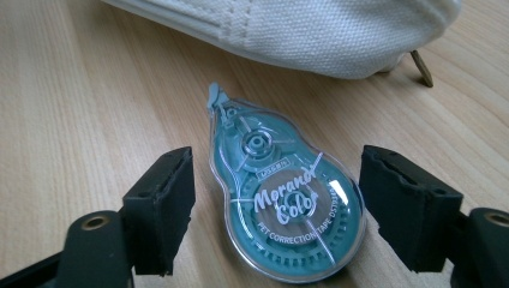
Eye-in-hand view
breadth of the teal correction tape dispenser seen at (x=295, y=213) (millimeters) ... 49
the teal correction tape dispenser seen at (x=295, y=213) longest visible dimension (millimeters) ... 71
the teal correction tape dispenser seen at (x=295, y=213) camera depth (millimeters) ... 97
